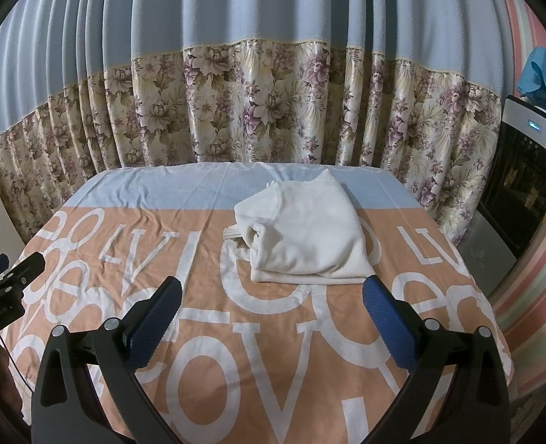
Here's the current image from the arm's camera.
[request] Where along the depth axis is the spot at pixel (426, 227), counting from the camera (millimetres)?
[reply] approx. 423 mm
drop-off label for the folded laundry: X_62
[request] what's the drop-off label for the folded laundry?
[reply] X_62
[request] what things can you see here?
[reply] a bed, a lettered bedspread, a white cloth, a curtain and black gripper fingers
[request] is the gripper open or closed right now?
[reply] the gripper is open.
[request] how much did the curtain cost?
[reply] can't tell from the photo
[request] Quick one: depth of the bed at (270, 344) (millimetres)?
[reply] approx. 242 mm
